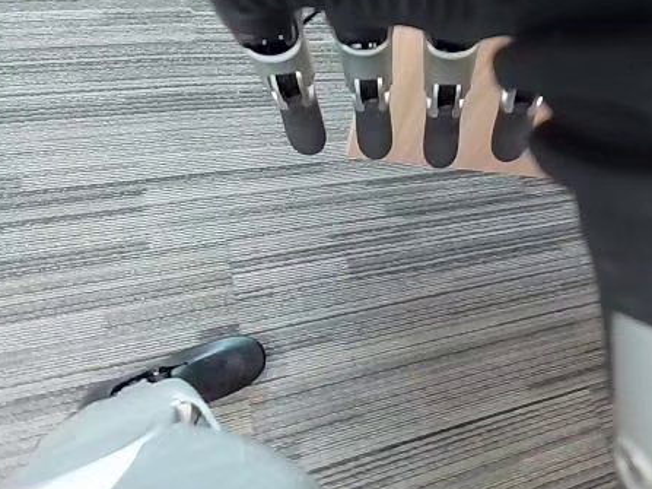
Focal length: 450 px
When point (91, 326) and point (40, 62) are compared by distance to the camera, the closer is point (91, 326).
The depth of point (499, 64) is 7.8 cm.
The camera sees point (369, 316) at a depth of 53.8 cm.
